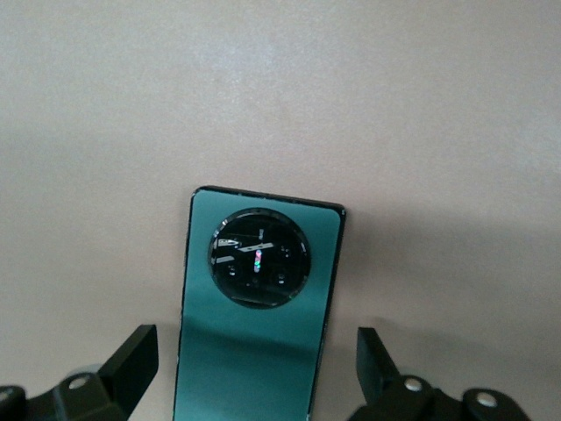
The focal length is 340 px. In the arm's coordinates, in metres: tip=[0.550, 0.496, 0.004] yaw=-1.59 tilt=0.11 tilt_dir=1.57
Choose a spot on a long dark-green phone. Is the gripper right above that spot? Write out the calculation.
Long dark-green phone: at (254, 306)
Spot straight below the gripper: (261, 332)
Gap right in the picture ≈ -0.002 m
Gap up in the picture ≈ 0.016 m
Picture right, in the arm's axes = (cos(yaw), sin(yaw)) = (cos(-1.59), sin(-1.59)) = (-0.019, -1.000)
Picture up, in the arm's axes = (-sin(yaw), cos(yaw)) = (1.000, -0.019)
Move = gap right * picture right + gap up * picture up = -0.002 * (-0.019, -1.000) + 0.016 * (1.000, -0.019) = (0.016, 0.002) m
Goal = tip + move = (0.550, 0.496) + (0.016, 0.002) = (0.566, 0.498) m
Distance to move = sqrt(0.016^2 + 0.002^2) = 0.016 m
Lined up (within 0.02 m)? 0.016 < 0.02, so yes
